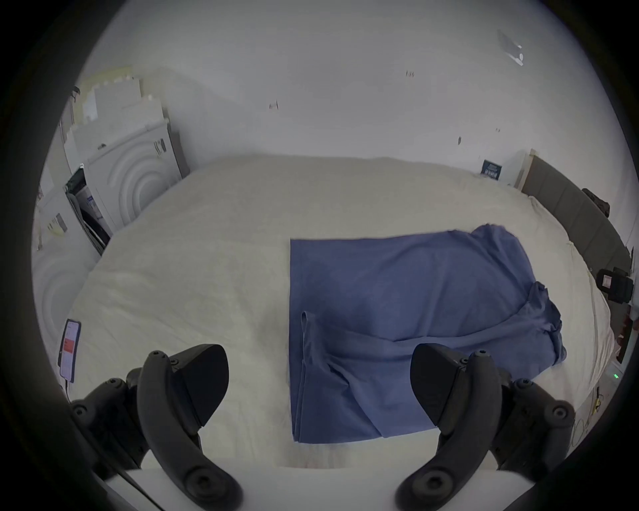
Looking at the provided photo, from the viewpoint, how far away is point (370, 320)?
0.827 ft

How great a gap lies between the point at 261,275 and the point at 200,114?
106.9cm

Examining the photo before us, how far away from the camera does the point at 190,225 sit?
1.354 ft

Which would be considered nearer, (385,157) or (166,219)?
(166,219)

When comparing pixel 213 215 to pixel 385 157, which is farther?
pixel 385 157

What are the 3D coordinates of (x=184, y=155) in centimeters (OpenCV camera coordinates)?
(-85.6, -63.5, 87.7)

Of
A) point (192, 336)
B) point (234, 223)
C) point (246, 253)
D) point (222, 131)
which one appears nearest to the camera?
point (192, 336)

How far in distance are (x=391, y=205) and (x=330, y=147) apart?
584 mm

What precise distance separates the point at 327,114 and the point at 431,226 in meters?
0.72

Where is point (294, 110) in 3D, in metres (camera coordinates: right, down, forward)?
(-0.123, -0.702, 0.727)

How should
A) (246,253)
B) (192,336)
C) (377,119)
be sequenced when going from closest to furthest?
(192,336) → (246,253) → (377,119)

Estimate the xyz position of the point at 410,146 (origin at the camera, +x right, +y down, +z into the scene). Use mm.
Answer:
(464, -566, 794)

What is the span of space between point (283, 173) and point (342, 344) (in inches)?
23.80

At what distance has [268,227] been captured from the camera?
39.8 centimetres

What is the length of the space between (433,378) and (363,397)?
16.5 cm

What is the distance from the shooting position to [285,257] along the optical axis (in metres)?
0.34

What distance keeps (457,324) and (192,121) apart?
4.521ft

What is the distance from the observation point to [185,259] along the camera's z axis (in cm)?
33.2

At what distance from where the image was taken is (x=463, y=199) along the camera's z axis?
1.715ft

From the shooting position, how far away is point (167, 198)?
547mm

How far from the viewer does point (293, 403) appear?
17.7 cm

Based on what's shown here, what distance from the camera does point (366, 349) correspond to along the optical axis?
0.736ft

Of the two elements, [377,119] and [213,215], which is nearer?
[213,215]
